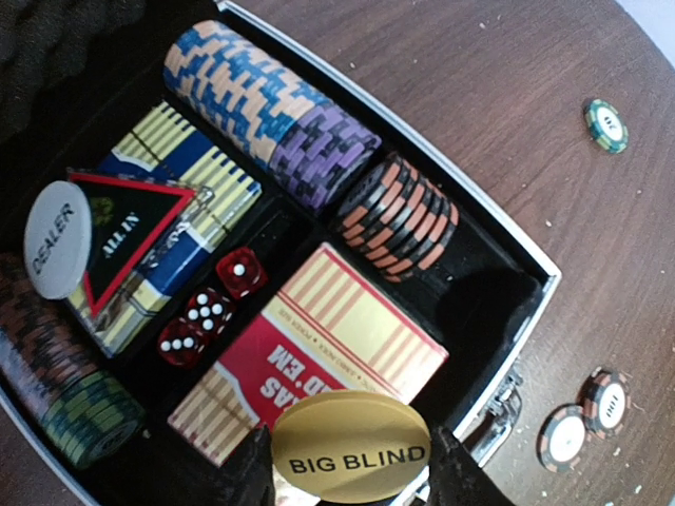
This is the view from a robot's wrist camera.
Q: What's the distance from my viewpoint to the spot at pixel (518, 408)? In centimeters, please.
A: 14
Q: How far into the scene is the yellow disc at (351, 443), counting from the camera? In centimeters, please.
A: 9
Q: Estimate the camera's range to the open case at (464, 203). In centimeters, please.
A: 14
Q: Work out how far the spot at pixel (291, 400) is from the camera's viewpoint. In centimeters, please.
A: 12
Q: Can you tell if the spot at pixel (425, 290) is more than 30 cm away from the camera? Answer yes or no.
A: no
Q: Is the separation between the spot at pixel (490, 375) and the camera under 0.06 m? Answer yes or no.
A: no
